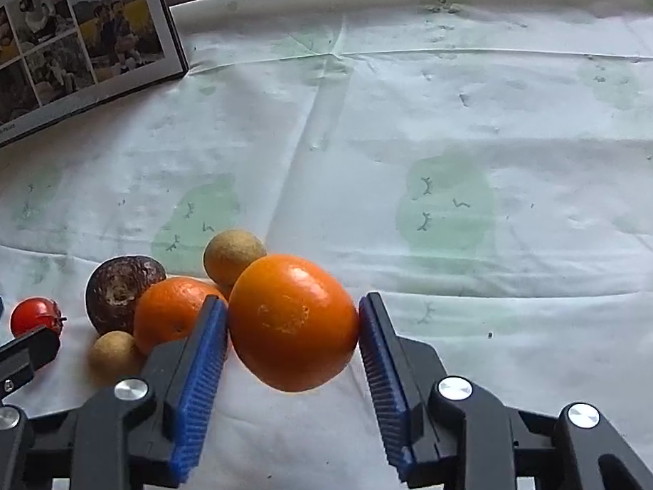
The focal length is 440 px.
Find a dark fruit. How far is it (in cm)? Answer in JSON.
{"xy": [117, 285], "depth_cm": 18.0}
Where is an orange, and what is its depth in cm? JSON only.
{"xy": [294, 323], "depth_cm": 11.1}
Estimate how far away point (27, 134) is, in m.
0.371
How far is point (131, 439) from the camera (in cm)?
6.7
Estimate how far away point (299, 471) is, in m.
0.128
